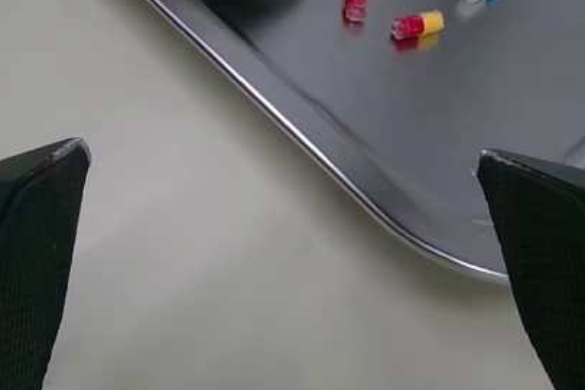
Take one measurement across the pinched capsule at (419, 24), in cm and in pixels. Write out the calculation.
Physical size: about 2.0 cm
Edges: (392, 30), (444, 20)
Size in the image = sqrt((444 - 392)^2 + (30 - 20)^2) = 53 px
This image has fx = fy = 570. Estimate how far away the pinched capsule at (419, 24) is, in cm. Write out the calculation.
Distance from the camera = focal length * physical size / size in the image = 570 * 2.0 / 53 = 21.5 cm
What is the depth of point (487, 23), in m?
0.21
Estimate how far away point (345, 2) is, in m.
0.21
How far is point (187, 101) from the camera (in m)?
0.19
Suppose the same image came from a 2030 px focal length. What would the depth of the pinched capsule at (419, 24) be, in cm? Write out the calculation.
Distance from the camera = focal length * physical size / size in the image = 2030 * 2.0 / 53 = 76.6 cm
